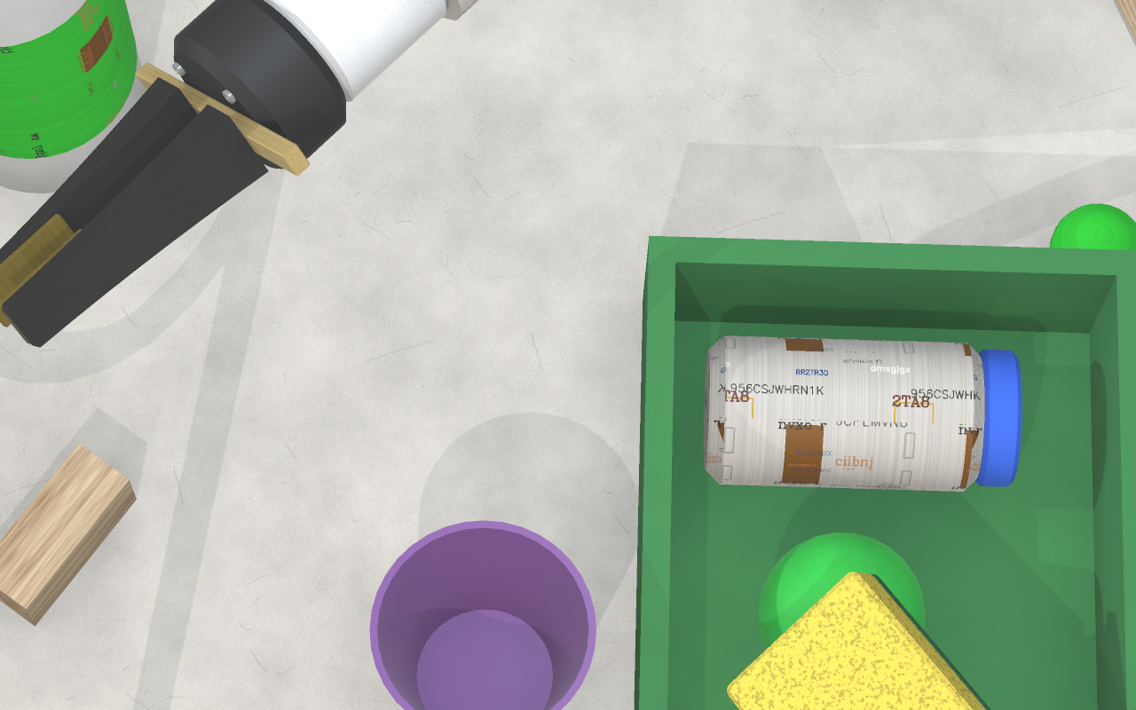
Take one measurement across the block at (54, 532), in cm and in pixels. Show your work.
Real size ≈ 3.4 cm
Endpoints: (25, 509), (88, 558)
Apparent size = sqrt((88 - 25)^2 + (558 - 509)^2) = 80 px
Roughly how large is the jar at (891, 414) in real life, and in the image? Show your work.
Real size ≈ 12.8 cm
Endpoints: (704, 409), (1021, 419)
Apparent size = sqrt((1021 - 704)^2 + (419 - 409)^2) = 317 px
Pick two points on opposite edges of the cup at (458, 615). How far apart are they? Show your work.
Real size ≈ 8.7 cm
Endpoints: (371, 615), (595, 615)
Apparent size = 595 - 371 = 224 px
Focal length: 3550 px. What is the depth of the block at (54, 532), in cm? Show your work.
Distance = focal length * real size / apparent size = 3550 * 3.4 / 80 = 150.9 cm
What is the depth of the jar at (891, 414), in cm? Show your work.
Distance = focal length * real size / apparent size = 3550 * 12.8 / 317 = 143.3 cm
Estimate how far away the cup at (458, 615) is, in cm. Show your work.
Distance = focal length * real size / apparent size = 3550 * 8.7 / 224 = 137.9 cm
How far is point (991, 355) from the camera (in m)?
1.445
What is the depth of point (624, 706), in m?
1.450
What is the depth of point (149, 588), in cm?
146.3
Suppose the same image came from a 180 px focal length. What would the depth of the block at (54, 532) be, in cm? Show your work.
Distance = focal length * real size / apparent size = 180 * 3.4 / 80 = 7.7 cm
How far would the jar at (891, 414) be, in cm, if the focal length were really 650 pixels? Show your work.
Distance = focal length * real size / apparent size = 650 * 12.8 / 317 = 26.2 cm
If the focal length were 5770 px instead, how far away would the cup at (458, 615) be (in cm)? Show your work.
Distance = focal length * real size / apparent size = 5770 * 8.7 / 224 = 224.1 cm
